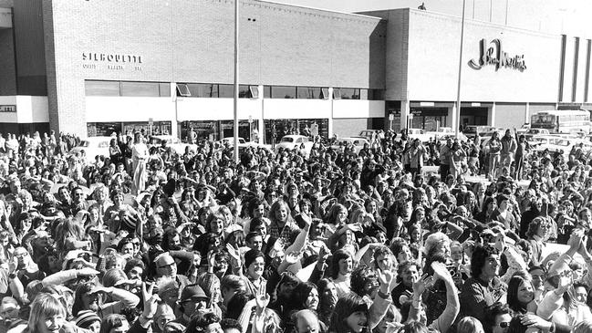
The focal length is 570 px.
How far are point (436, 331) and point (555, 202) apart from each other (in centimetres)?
750

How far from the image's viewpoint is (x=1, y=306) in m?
5.01

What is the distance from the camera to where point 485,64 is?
5338 cm

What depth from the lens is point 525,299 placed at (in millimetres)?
4641

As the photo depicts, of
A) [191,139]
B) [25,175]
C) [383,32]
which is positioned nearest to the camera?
[25,175]

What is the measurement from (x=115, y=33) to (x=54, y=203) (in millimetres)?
24168

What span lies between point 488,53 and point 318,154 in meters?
39.3

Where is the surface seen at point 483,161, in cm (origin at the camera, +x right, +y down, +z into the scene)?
(711, -17, 2167)

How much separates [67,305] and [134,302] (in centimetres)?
58

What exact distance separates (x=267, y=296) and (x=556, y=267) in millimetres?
2713

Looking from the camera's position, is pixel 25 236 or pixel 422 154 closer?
pixel 25 236

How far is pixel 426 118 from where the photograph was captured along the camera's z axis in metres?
51.7

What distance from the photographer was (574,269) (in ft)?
18.8

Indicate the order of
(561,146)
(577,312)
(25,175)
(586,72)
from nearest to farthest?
(577,312) < (25,175) < (561,146) < (586,72)

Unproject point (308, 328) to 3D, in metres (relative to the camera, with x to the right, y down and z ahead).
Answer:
(0.09, 1.17, 4.12)

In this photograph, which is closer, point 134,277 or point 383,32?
point 134,277

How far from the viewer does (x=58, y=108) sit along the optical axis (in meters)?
29.0

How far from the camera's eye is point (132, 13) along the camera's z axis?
31.6 m

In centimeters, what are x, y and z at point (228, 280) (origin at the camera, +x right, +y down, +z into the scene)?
(-59, 100, 504)

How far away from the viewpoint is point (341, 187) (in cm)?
1054

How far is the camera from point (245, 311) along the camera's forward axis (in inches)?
182

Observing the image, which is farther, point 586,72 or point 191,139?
point 586,72

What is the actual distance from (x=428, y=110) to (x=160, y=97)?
26.8 m
